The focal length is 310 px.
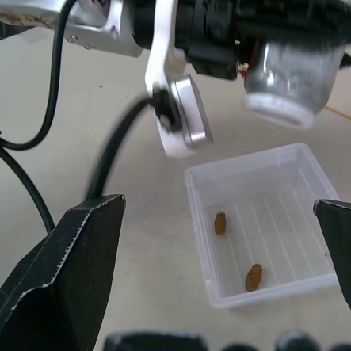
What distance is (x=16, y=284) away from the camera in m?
0.06

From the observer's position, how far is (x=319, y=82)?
0.15m

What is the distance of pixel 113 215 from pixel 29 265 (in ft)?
0.11

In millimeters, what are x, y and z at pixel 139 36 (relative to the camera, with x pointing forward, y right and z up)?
(190, -22, 84)

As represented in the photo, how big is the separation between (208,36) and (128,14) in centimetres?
5.1

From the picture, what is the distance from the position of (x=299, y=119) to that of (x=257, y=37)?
4.8cm

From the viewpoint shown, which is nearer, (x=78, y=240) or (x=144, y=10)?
(x=78, y=240)

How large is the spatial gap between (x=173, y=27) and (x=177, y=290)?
0.17 meters

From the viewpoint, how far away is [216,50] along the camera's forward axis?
17.2 cm

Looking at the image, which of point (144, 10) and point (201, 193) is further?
point (201, 193)

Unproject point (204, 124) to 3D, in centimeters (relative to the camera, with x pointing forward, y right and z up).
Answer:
(17.0, 1.6, 2.8)

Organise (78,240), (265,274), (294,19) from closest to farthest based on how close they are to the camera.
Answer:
(78,240), (294,19), (265,274)

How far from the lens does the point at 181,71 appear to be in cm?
18.6

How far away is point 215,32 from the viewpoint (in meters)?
0.17

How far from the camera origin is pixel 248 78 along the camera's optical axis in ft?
0.56

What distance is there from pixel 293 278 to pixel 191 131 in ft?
0.43

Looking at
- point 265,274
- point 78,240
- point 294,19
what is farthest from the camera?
point 265,274

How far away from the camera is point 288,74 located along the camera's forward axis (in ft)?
0.51

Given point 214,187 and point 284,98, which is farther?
point 214,187

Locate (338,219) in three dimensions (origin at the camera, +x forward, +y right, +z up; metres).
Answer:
(0.087, 0.047, -0.013)

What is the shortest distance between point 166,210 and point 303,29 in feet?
0.58

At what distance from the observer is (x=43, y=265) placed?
0.207ft

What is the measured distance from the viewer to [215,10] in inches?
6.35
